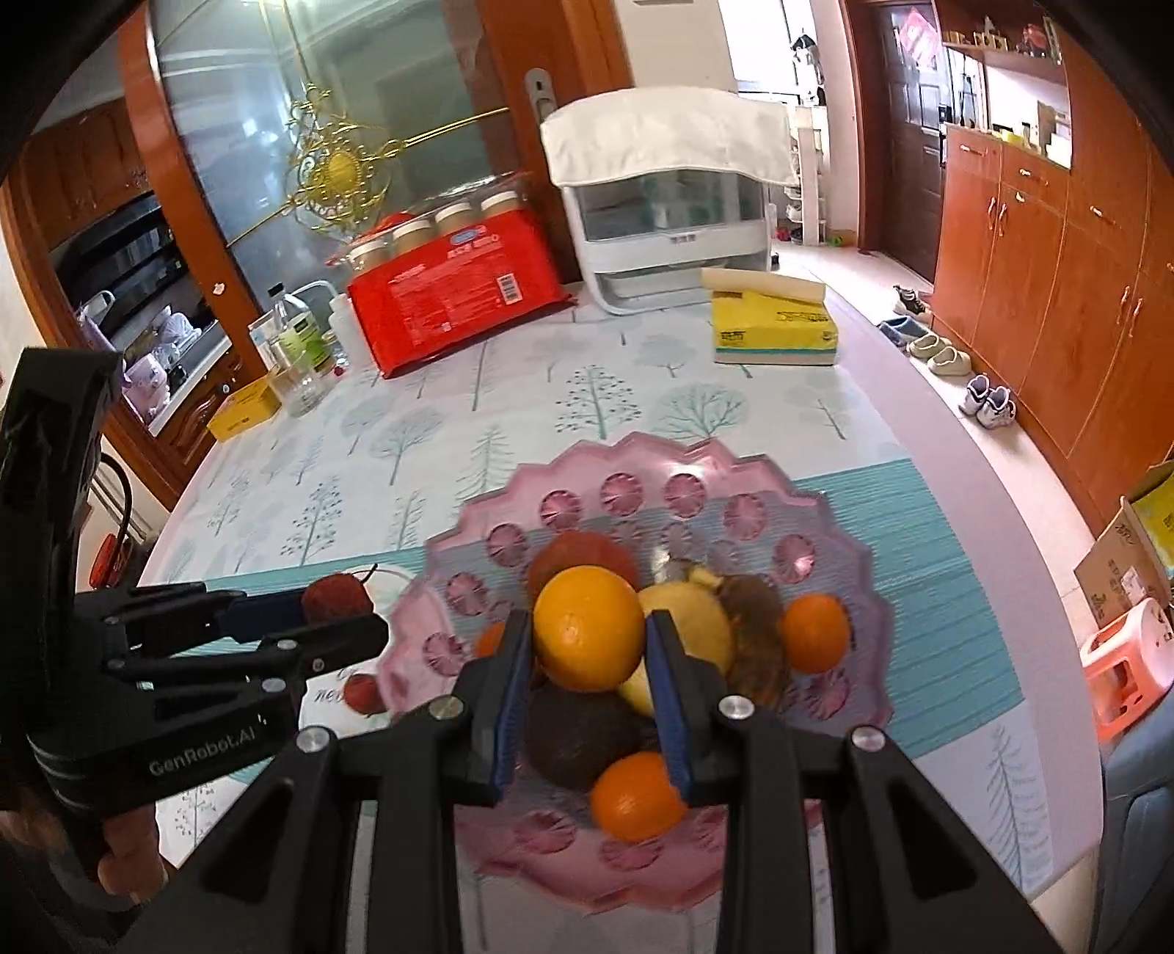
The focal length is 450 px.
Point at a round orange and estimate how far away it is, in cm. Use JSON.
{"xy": [588, 617], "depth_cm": 10.9}
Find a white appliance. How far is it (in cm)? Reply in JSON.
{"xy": [662, 173], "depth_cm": 42.0}
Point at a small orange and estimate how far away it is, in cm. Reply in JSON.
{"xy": [637, 803], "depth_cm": 15.9}
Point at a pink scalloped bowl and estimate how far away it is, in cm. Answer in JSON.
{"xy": [706, 505], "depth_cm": 28.7}
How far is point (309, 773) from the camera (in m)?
0.053
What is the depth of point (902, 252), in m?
2.110
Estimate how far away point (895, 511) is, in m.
0.292
